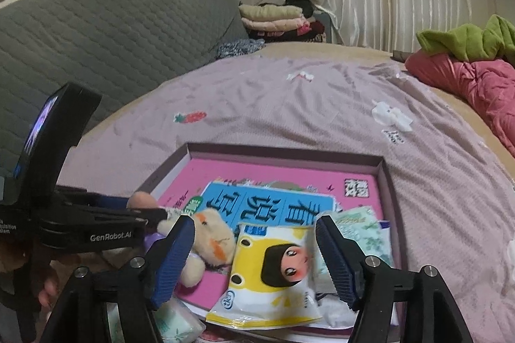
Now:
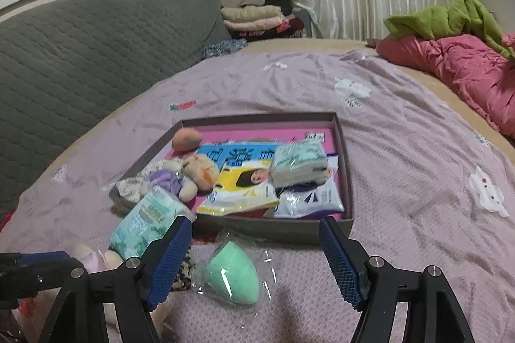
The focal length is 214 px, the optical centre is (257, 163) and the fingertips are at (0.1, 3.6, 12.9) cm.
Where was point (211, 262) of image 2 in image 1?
out of view
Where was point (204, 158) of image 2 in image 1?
[214, 221]
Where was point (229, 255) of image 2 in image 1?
out of view
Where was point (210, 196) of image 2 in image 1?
[225, 298]
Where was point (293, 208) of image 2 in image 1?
[336, 319]
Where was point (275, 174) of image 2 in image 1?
[317, 273]
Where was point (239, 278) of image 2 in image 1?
out of view
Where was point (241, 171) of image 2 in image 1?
[266, 246]
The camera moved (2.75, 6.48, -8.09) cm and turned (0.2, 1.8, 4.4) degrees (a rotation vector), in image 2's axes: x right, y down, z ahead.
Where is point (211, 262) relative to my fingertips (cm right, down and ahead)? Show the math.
Same point in image 1: out of view, so can't triangulate
Estimated depth ≈ 14.2 cm
Right of the camera ≈ -3.3 cm
Down from the camera ≈ 7.3 cm
From the fingertips = (right, down, depth) − fingertips = (-3.3, 7.3, 14.2) − (0.1, 3.6, 12.9) = (-3.4, 3.7, 1.3) cm
Is that point where the fingertips would close? no
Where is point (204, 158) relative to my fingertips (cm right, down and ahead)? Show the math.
Same point in image 1: (214, 221)
Lens distortion: small
Corrected for the turn = (214, 221) rotated by (-0.2, -1.8, -4.4) degrees = (212, 226)
Parallax in y = 226 − 158 = 68 px
Pixels from centre = 226 − 163 = 63 px
Depth = (focal length × move down − pixels from centre × move ahead) ÷ parallax = (214 × 6.48 − 63 × (-8.09)) ÷ 68 = (1386.72 − (-509.67)) ÷ 68 = 1896.39 ÷ 68 = 27.9 cm
Right of the camera = (x − centre x) × depth ÷ focal length = (204 − 257) × 27.9 ÷ 214 = -6.9 cm
Down from the camera = (y − centre y) × depth ÷ focal length = (158 − 163) × 27.9 ÷ 214 = -0.7 cm
From the fingertips = (right, down, depth) − fingertips = (-6.9, -0.7, 27.9) − (0.1, 3.6, 12.9) = (-7.0, -4.3, 15.0) cm
Is that point where the fingertips would close? no
